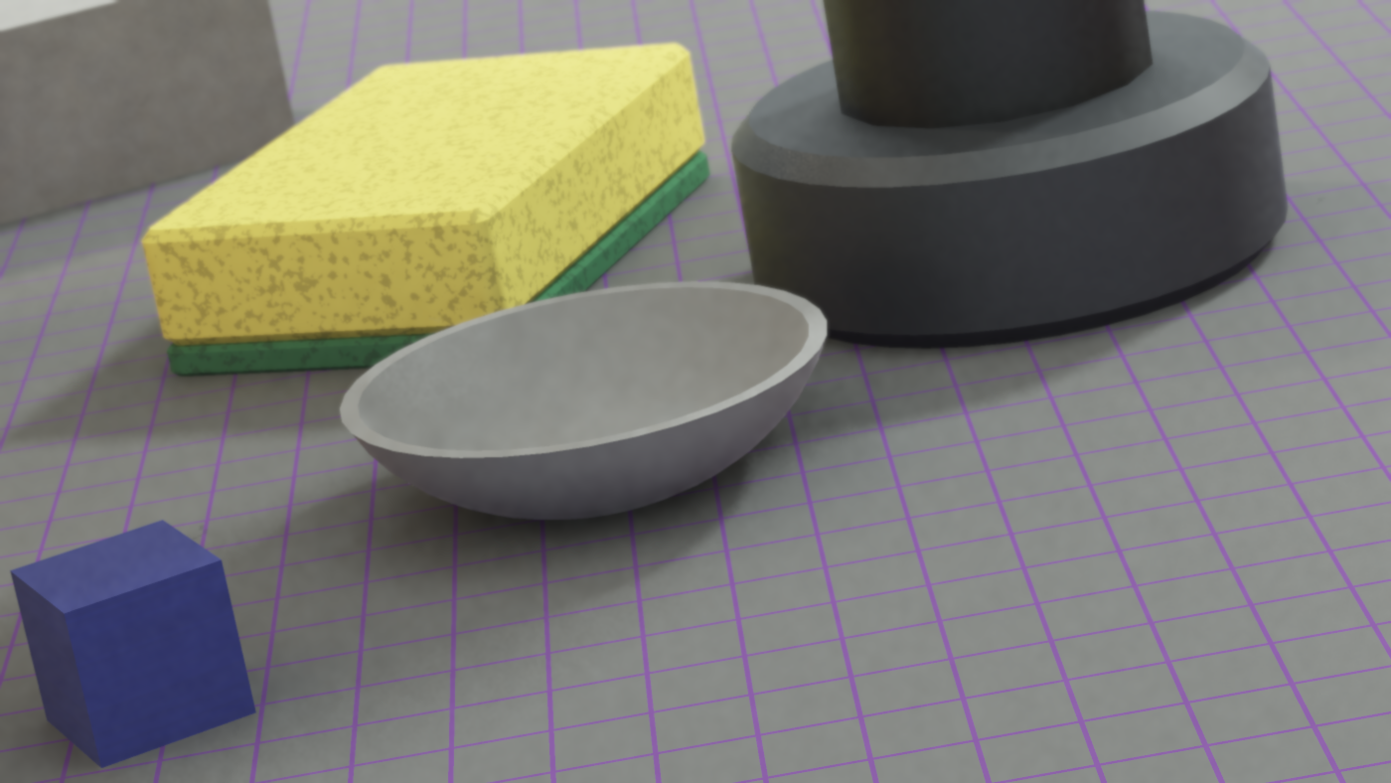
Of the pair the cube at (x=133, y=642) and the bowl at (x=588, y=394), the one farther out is the bowl.
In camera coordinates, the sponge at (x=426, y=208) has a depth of 70.0 cm.
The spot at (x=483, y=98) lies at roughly 77.1 cm from the camera.
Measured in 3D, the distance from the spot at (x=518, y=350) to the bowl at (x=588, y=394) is 1.5 cm.
